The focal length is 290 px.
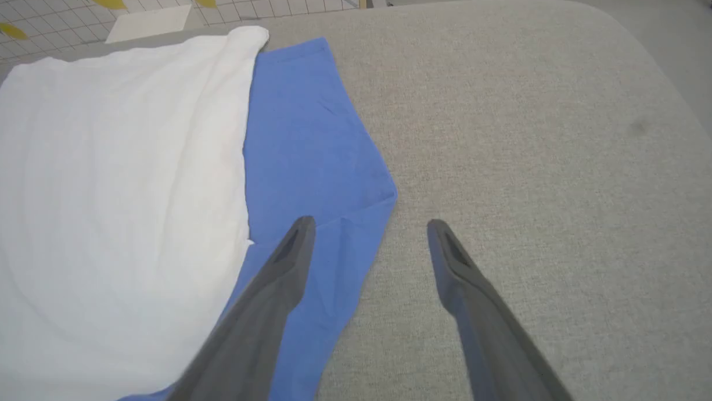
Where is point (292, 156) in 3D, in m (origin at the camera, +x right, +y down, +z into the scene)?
(-0.056, -0.039, 0.254)

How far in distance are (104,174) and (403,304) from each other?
285mm

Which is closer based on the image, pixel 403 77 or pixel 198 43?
pixel 403 77

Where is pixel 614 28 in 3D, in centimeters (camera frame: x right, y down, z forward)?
(32.0, -21.2, 33.2)

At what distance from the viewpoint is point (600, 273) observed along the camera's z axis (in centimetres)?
21.5

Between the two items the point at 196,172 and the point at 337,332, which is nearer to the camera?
the point at 337,332

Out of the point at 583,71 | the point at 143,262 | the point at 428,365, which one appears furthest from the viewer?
the point at 583,71

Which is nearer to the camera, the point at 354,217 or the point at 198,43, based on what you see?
the point at 354,217

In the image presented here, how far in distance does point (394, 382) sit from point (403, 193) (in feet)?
0.450

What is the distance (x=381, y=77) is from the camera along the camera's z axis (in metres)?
0.297

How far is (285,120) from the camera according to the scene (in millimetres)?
273

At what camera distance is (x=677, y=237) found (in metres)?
0.225

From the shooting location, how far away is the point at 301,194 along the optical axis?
0.781ft

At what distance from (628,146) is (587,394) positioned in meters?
0.222

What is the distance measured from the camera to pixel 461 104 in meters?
0.278

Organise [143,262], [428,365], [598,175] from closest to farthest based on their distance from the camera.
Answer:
[428,365] < [143,262] < [598,175]

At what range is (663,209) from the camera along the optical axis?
0.235 meters

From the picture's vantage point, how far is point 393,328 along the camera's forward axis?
0.199 m

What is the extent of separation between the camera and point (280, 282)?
0.255ft

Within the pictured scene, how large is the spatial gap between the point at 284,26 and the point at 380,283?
326 mm

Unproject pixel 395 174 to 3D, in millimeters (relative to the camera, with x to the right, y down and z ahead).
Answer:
(35, -23, 247)

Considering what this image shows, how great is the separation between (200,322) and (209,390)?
18.2cm

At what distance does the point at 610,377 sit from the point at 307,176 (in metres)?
0.269
